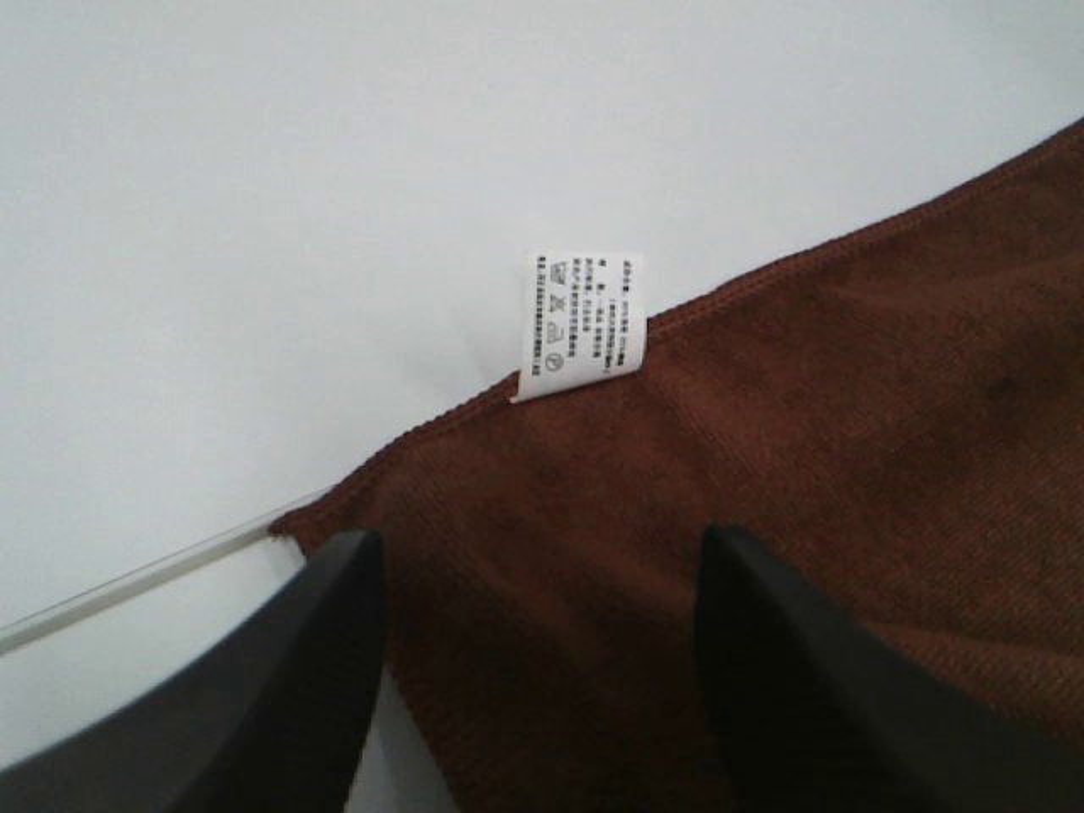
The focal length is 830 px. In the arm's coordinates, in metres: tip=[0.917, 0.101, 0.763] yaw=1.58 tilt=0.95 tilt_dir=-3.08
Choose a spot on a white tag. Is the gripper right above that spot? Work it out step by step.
White tag: pixel (593, 351)
Where the gripper would land: (549, 669)
Error right in the picture ~ 0.011 m
Error up in the picture ~ 0.074 m
Picture right, in the arm's axes = (cos(yaw), sin(yaw)) = (cos(1.58), sin(1.58)) = (-0.009, 1.000)
Picture up, in the arm's axes = (-sin(yaw), cos(yaw)) = (-1.000, -0.009)
Move = error right * picture right + error up * picture up = 0.011 * (-0.009, 1.000) + 0.074 * (-1.000, -0.009) = (-0.074, 0.010) m
Target = tip + move = (0.917, 0.101) + (-0.074, 0.010) = (0.843, 0.111) m
Distance to move = sqrt((-0.074)**2 + 0.010**2) = 0.075 m
Lined up (within 0.02 m)? 0.075 >= 0.02, so no
